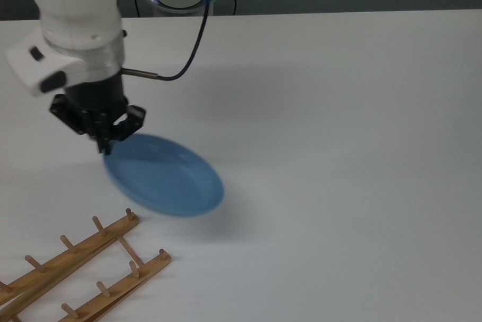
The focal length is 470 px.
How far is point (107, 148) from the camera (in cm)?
70.6
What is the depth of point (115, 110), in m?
0.631
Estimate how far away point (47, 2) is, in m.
0.460
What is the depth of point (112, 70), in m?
0.550
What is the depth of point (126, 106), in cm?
63.6
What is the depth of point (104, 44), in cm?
51.5
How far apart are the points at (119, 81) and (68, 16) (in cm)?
13.0
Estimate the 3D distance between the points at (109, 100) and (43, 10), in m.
0.142
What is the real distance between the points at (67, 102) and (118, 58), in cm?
12.4
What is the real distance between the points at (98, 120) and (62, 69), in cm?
14.1
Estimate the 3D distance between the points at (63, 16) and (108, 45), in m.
0.060
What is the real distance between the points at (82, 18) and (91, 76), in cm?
7.8
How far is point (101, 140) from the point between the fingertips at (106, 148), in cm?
2.4
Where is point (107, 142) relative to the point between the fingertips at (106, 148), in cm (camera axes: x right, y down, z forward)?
1.0, -0.6, -3.2
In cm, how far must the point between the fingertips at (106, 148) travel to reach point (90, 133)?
5.1
